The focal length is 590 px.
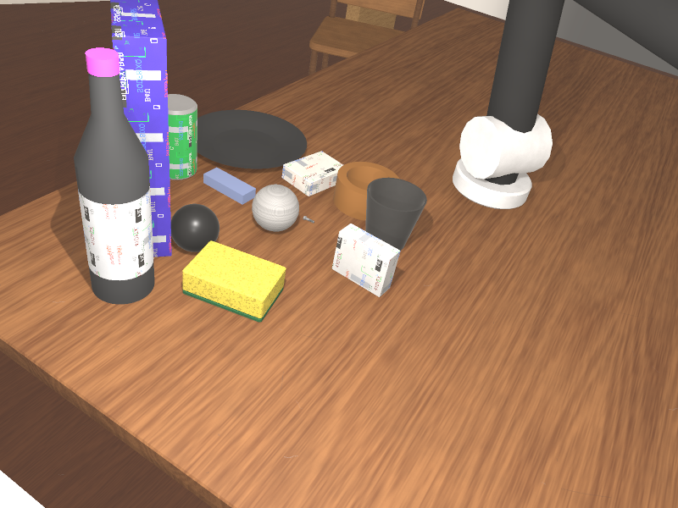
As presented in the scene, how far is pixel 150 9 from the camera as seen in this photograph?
681 millimetres

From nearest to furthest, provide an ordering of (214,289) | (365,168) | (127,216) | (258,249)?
(127,216) → (214,289) → (258,249) → (365,168)

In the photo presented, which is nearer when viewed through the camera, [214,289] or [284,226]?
[214,289]

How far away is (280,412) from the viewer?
0.64 m

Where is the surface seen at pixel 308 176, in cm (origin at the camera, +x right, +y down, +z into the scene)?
(-5.1, -12.9, 97.3)

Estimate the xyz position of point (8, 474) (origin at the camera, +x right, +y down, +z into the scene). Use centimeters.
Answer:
(-73.2, 49.0, 130.1)

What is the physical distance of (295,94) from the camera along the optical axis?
1.28 m

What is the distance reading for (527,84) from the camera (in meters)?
0.94

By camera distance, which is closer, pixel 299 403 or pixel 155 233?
pixel 299 403

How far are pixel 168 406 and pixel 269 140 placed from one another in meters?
0.60

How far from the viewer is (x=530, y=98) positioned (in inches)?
37.72

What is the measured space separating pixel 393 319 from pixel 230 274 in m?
0.22

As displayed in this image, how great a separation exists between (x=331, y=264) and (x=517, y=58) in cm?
44.6

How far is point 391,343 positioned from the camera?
0.75 meters

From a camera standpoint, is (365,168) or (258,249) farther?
(365,168)

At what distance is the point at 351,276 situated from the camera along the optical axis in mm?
824

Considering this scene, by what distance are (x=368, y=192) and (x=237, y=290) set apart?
25.2 centimetres

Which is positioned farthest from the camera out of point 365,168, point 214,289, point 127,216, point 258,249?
point 365,168

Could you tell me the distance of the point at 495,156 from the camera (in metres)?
0.98

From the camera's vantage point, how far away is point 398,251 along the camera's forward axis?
0.78 metres

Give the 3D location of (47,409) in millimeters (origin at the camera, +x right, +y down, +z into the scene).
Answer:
(-715, 382, 1440)

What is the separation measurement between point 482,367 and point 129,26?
57.2 centimetres

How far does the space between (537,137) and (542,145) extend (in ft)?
0.06
